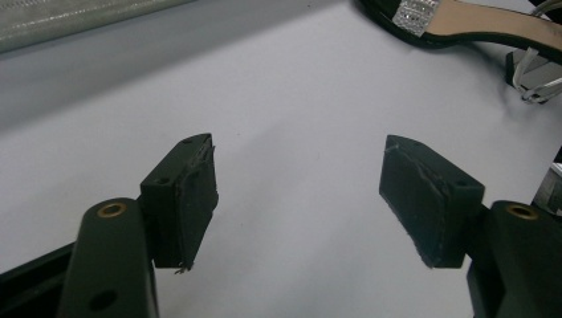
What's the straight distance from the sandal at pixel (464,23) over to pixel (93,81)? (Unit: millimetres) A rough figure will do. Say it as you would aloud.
Three hundred sixteen millimetres.

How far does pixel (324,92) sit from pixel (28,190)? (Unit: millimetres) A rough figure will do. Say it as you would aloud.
One hundred eighty millimetres.

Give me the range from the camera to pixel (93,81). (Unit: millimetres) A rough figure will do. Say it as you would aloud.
One hundred sixty-one millimetres.

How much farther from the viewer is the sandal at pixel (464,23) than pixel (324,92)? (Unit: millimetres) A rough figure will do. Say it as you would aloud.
Sixty-two millimetres.

